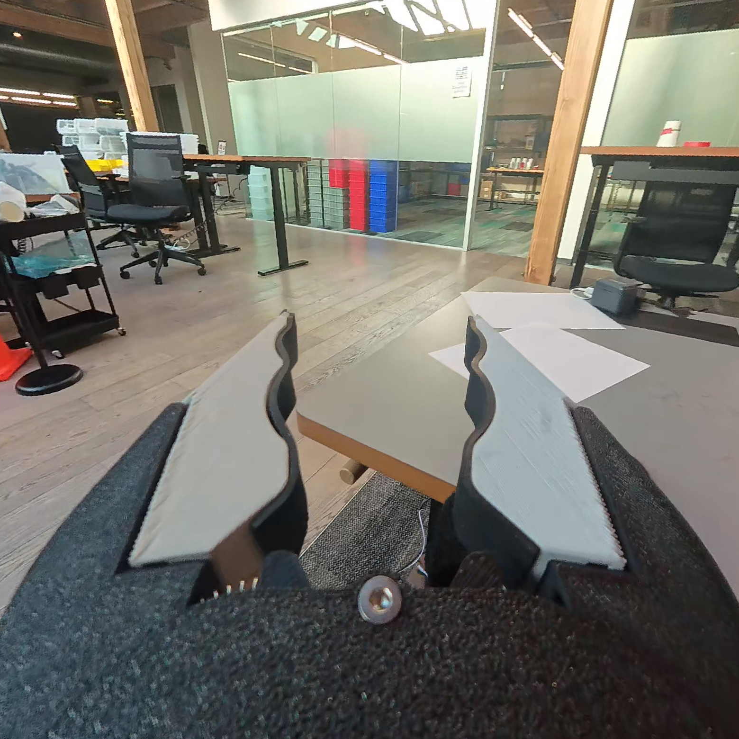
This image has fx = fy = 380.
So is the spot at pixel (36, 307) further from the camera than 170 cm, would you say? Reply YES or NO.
YES.
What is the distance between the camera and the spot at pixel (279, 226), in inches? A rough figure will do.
134 in.
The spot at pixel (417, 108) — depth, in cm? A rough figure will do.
409 cm.
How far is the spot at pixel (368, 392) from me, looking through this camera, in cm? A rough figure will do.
53 cm.
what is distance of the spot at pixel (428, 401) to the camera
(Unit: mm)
505 mm.
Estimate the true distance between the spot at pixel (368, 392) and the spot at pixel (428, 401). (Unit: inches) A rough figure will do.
3 in.
